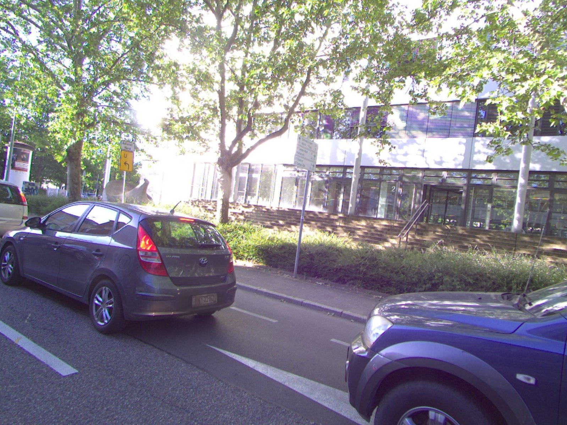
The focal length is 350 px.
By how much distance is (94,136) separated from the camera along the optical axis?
2175 centimetres

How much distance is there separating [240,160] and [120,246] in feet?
27.1

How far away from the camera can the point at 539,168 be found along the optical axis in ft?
55.8

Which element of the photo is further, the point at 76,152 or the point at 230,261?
the point at 76,152

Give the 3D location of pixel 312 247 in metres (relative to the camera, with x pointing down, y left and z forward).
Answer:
(0.96, -0.83, 10.01)

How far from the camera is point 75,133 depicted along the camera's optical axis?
17434 mm

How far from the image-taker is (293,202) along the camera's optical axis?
2680 centimetres

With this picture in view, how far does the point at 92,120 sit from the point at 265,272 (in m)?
14.7

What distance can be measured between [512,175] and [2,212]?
25.0 m

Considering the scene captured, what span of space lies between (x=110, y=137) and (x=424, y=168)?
18130mm

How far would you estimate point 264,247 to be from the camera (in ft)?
33.5

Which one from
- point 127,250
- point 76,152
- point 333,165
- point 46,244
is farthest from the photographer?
point 333,165

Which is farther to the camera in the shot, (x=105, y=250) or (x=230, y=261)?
(x=230, y=261)

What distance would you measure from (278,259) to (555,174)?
612 inches

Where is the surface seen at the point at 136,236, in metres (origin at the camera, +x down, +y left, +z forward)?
(0.26, 1.68, 4.07)

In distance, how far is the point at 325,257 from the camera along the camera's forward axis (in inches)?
372

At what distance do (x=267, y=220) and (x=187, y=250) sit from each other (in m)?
14.8

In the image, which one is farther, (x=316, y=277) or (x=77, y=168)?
(x=77, y=168)

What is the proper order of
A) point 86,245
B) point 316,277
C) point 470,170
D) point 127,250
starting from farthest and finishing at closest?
point 470,170 → point 316,277 → point 86,245 → point 127,250

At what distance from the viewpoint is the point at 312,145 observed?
919 centimetres

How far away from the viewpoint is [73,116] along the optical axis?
50.5 feet

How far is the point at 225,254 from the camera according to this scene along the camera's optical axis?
15.7 ft

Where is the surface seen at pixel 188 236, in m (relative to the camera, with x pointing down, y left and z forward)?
(0.29, 1.19, 4.43)
